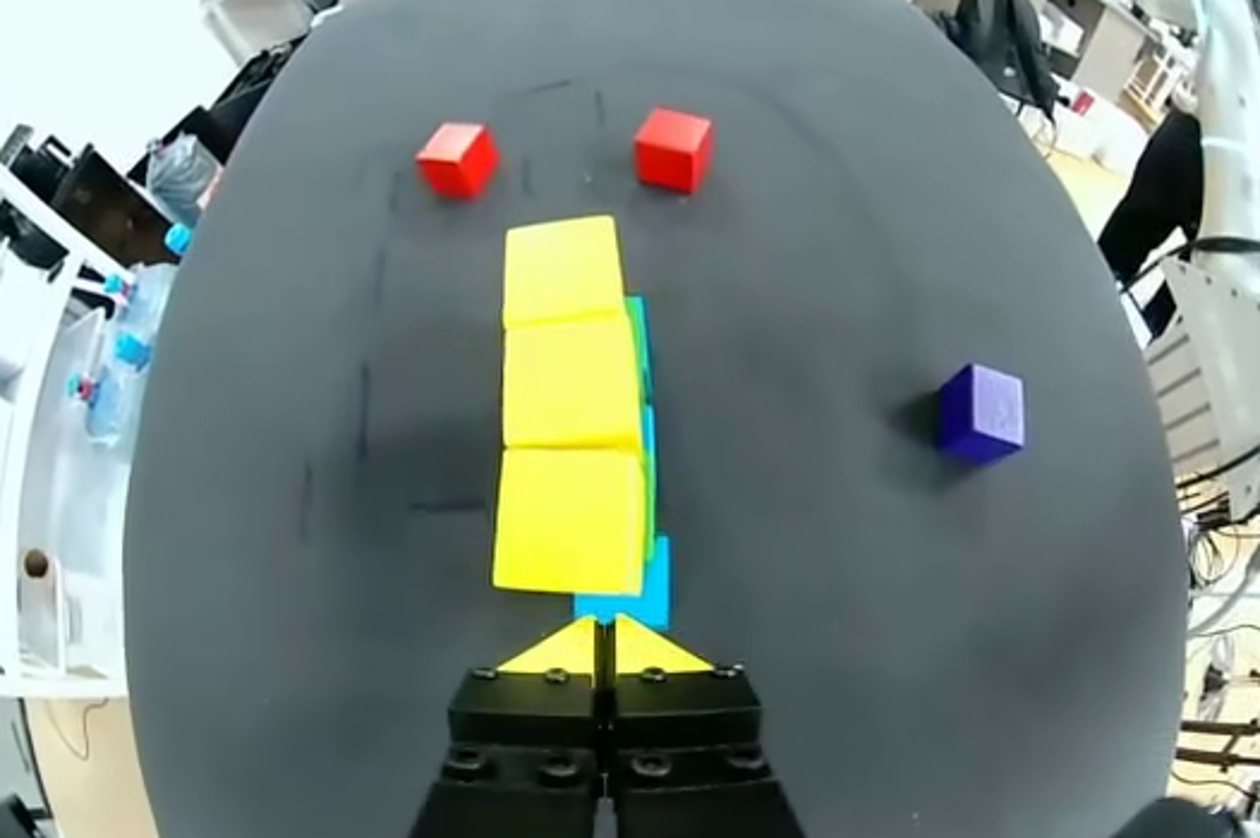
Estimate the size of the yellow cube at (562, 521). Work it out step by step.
Physical size ≈ 3.1 cm
Edges: (497, 521), (643, 521)
Apparent size = 643 - 497 = 146 px
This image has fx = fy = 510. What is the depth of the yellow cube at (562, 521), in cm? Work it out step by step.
Depth = focal length × physical size / apparent size = 510 × 3.1 / 146 = 10.8 cm
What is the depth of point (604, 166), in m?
0.249
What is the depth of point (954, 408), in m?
0.174
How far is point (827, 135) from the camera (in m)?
0.244
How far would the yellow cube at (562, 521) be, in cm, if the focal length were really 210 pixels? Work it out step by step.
Depth = focal length × physical size / apparent size = 210 × 3.1 / 146 = 4.5 cm
